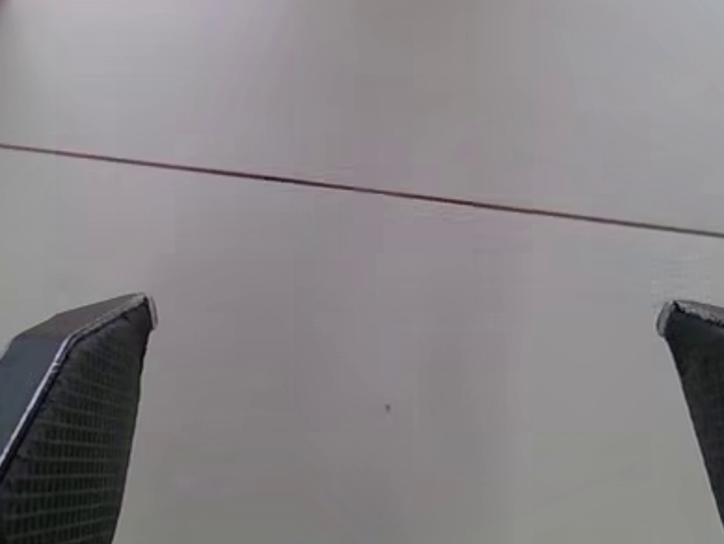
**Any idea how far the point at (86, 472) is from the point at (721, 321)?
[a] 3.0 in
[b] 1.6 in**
[a]

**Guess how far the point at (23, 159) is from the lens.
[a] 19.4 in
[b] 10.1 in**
[b]

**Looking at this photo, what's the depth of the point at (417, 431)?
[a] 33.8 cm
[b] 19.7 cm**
[b]

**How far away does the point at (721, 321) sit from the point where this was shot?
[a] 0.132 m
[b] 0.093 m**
[b]

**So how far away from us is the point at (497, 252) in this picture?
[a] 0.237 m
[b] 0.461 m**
[a]

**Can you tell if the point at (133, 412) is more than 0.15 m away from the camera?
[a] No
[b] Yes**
[a]

